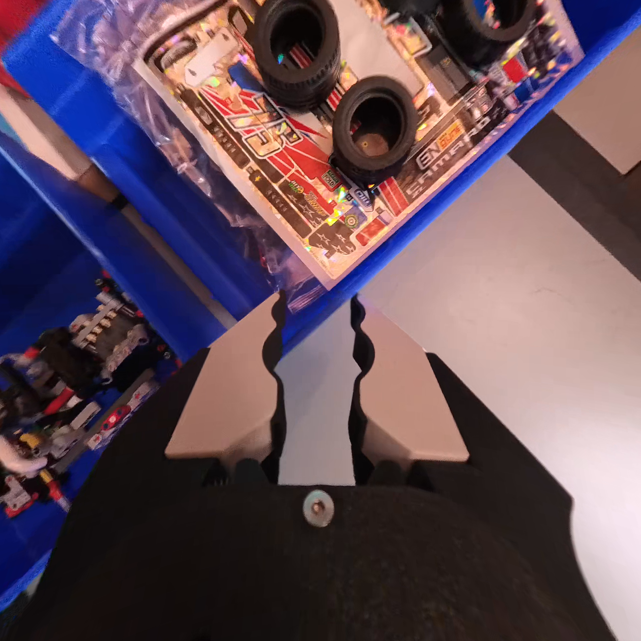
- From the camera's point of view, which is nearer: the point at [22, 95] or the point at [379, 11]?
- The point at [379, 11], I think.
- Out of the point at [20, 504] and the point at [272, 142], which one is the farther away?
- The point at [20, 504] is the more distant one.
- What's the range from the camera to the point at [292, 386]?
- I'd say 223 millimeters.
